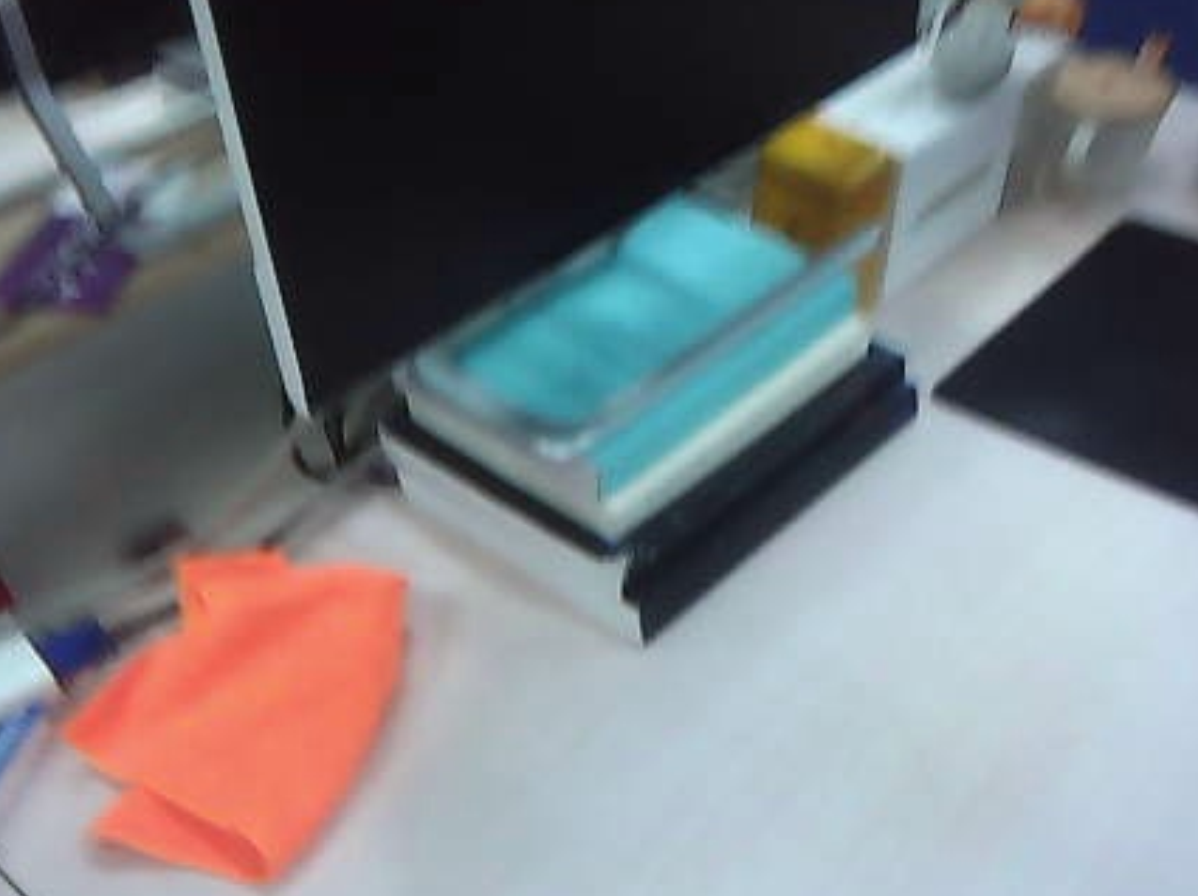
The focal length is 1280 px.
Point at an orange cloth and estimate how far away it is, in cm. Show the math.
Location: (238, 725)
Opposite edges: (171, 859), (286, 563)
Size in the image = sqrt((286 - 171)**2 + (859 - 563)**2) = 318 px
Physical size ~ 17.8 cm
Distance = focal length * physical size / size in the image = 1280 * 17.8 / 318 = 71.6 cm
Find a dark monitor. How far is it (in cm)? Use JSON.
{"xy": [455, 97], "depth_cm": 57.5}
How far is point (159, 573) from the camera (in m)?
0.757
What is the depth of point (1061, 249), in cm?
103.1
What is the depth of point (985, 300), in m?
0.983
